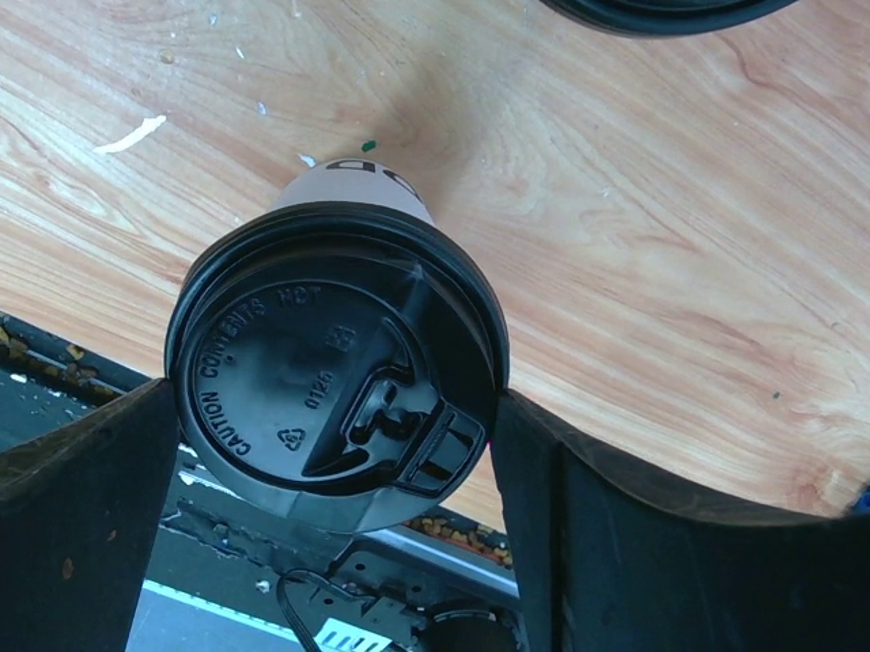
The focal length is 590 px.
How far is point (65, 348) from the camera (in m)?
0.305
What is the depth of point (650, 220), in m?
0.244
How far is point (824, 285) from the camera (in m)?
0.256
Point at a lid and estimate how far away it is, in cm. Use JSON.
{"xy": [335, 360], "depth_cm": 13.5}
